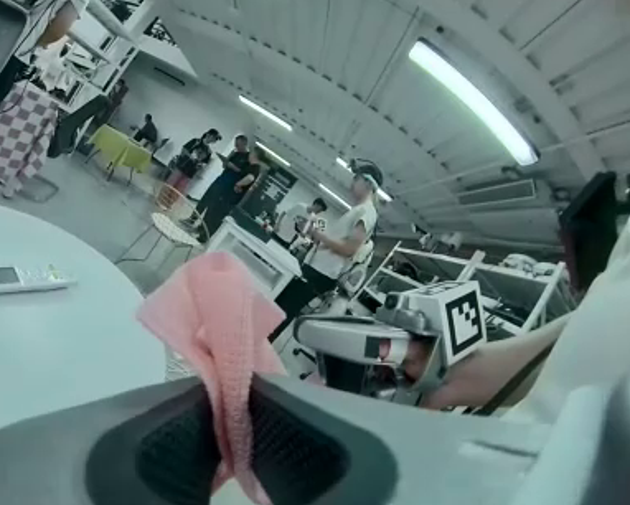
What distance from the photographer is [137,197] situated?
278.1 centimetres

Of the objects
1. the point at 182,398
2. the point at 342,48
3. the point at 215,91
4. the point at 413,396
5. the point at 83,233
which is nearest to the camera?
the point at 182,398

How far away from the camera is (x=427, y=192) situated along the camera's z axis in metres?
4.060

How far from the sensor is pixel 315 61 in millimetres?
2722

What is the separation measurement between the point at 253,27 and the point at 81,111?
2511mm

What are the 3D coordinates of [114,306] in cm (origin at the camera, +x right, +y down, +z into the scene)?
(-33.5, 9.6, 32.8)

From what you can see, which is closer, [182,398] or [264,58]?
[182,398]

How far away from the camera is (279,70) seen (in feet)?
10.365

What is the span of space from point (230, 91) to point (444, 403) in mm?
4904

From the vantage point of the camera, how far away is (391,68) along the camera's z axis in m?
2.283

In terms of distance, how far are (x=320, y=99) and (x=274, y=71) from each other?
809 mm

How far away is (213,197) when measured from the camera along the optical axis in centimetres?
307.6

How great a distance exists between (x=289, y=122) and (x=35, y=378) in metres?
4.777

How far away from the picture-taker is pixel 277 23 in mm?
2297

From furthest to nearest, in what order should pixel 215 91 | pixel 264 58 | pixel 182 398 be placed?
pixel 215 91
pixel 264 58
pixel 182 398

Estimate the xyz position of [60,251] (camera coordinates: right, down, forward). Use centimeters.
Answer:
(-45.7, -0.2, 30.0)

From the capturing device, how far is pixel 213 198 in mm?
3078

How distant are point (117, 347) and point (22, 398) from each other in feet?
0.528

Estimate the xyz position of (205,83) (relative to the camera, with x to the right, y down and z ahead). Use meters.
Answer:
(-1.735, -3.040, 3.598)

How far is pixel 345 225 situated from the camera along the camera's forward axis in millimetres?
1608

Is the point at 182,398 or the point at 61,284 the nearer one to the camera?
the point at 182,398

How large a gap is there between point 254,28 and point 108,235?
3.093 m

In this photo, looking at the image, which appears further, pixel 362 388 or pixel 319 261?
pixel 319 261
